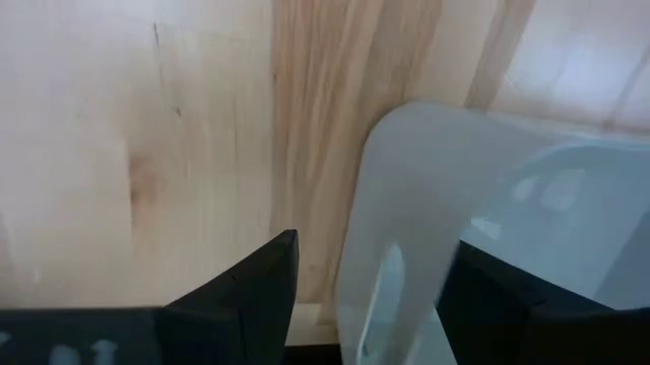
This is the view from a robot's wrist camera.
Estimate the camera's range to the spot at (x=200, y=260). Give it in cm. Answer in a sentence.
The z-distance from the camera to the spot at (x=200, y=260) is 15.0 cm.
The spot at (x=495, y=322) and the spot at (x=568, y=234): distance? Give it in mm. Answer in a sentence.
The spot at (x=495, y=322) and the spot at (x=568, y=234) are 164 mm apart.
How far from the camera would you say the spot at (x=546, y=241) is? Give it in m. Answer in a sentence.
The spot at (x=546, y=241) sits 0.191 m from the camera.
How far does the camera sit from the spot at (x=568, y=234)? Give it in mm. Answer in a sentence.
The spot at (x=568, y=234) is at a depth of 192 mm.
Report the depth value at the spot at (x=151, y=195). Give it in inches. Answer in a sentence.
Seen from the camera, the spot at (x=151, y=195) lies at a depth of 5.2 in.
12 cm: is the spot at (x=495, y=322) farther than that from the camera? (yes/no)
No
